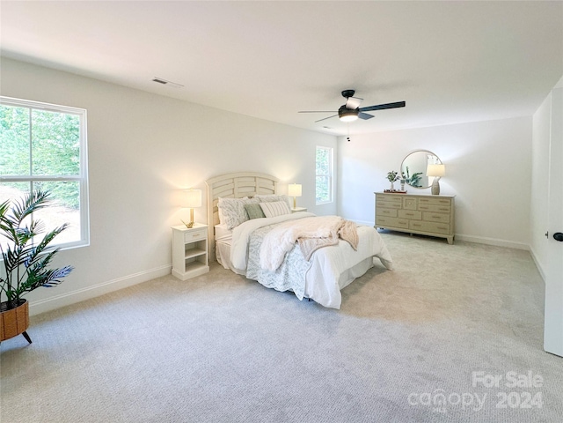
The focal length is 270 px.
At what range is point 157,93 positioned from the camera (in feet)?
12.1

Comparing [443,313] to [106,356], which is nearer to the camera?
[106,356]

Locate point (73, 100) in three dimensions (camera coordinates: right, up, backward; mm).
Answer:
(-2292, 1226, -2982)

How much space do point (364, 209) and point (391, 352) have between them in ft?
17.8

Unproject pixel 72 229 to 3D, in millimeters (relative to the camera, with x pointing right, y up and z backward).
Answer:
(-2404, -207, -3115)

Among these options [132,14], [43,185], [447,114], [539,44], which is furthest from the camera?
[447,114]

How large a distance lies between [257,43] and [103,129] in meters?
2.16

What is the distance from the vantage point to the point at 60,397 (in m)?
1.74

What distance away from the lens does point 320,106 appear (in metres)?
4.30

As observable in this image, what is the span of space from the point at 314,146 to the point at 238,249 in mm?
4010

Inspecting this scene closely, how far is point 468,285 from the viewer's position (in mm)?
3465

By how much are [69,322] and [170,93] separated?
2924 millimetres

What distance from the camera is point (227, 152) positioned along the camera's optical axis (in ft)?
15.4

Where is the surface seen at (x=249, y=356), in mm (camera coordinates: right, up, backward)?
(-254, -1146, -2145)

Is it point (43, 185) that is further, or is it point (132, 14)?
point (43, 185)

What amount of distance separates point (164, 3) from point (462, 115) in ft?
17.4

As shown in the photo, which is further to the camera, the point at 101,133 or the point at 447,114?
the point at 447,114

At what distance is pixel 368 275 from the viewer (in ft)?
12.6

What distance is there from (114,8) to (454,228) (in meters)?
6.51

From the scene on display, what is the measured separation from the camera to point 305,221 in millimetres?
3984

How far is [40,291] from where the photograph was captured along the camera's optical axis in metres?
2.82

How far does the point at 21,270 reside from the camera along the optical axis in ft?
9.01

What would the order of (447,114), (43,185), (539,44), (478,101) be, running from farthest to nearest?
(447,114) → (478,101) → (43,185) → (539,44)
